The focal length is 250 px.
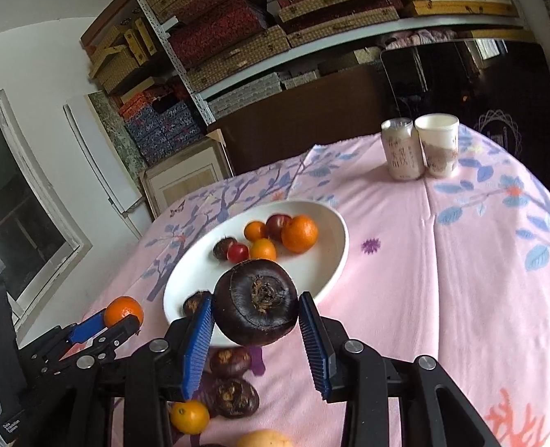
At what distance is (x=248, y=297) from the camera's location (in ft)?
0.350

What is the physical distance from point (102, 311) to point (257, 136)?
1.118 metres

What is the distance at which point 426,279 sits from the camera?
215 millimetres

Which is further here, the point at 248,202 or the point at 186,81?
the point at 186,81

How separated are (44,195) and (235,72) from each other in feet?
3.992

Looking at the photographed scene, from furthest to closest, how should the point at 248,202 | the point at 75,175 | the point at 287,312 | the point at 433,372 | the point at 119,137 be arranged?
the point at 119,137 > the point at 75,175 > the point at 248,202 > the point at 287,312 > the point at 433,372

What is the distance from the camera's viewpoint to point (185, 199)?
2.380 ft

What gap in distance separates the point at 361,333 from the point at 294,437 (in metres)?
0.109

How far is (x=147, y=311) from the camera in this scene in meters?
0.355

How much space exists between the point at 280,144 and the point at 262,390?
1.122 m

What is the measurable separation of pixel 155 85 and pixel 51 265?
1.276m

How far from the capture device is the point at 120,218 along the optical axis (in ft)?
4.395

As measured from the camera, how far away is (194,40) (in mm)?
886

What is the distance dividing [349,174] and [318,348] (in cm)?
41.7

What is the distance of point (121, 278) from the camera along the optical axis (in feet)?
1.576

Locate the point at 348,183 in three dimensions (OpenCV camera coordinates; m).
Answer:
(0.129, -0.072, 0.430)

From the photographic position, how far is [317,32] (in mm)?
861

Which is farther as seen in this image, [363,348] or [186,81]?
[186,81]

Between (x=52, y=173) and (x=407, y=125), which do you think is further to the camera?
(x=52, y=173)

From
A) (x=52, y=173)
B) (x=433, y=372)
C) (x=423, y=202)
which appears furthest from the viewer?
(x=52, y=173)

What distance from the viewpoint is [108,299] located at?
1.392 ft

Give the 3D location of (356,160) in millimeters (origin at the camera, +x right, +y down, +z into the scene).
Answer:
(167, -130, 489)

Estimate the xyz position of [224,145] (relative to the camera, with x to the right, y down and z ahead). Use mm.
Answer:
(-251, -396, 1226)
